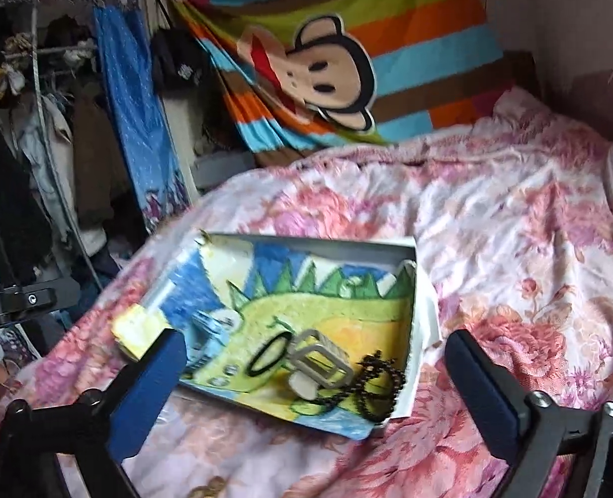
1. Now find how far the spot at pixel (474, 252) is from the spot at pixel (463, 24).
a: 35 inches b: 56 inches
b
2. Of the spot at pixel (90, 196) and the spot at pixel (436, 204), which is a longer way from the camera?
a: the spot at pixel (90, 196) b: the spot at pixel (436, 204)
a
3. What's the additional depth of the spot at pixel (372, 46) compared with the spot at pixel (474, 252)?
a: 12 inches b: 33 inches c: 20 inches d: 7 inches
b
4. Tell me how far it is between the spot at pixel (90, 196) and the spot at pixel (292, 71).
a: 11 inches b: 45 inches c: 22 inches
b
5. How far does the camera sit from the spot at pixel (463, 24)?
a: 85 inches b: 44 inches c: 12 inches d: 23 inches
b
